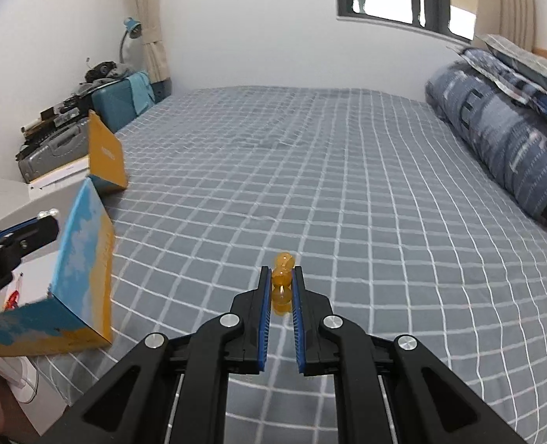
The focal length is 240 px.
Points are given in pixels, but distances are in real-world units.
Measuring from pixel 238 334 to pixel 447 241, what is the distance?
387mm

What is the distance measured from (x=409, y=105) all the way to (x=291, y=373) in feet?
3.685

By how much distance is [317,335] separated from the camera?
0.236 feet

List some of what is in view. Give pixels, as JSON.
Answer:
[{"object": "amber bead bracelet", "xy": [282, 287]}]

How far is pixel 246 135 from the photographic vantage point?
73.3cm

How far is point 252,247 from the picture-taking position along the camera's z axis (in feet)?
1.128

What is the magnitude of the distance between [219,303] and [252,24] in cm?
123.9

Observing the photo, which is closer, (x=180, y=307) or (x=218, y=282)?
(x=180, y=307)

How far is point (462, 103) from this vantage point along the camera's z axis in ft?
1.903

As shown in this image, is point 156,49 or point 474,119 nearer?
point 474,119

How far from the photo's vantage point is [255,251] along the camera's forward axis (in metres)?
0.339

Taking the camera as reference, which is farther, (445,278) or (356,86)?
(356,86)

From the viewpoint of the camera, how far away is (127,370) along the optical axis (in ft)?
0.160

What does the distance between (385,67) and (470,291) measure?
107.5cm

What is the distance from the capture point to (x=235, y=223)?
0.390 metres

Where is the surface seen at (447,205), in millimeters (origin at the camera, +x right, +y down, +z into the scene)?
(357, -32, 403)

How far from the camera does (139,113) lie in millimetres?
1055

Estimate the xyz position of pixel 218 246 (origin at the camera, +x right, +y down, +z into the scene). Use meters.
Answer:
(-0.081, 0.036, 0.349)
